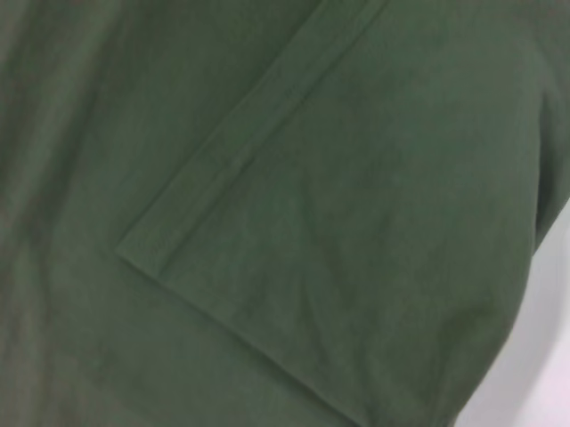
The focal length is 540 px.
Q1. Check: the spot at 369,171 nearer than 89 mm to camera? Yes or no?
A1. No.

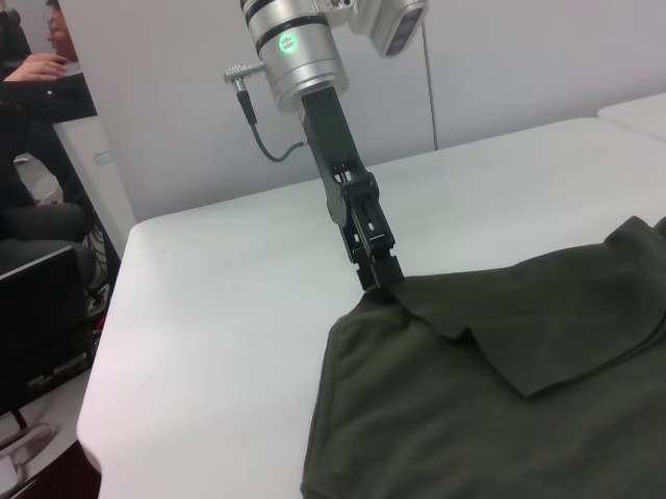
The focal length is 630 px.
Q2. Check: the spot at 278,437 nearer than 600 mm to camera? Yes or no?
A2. Yes.

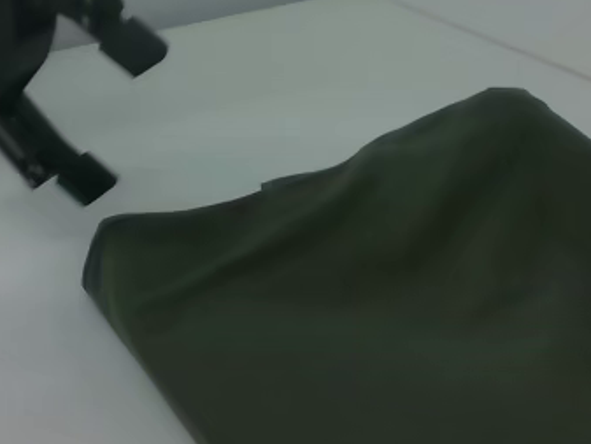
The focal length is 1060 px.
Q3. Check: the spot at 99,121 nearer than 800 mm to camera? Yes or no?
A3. Yes.

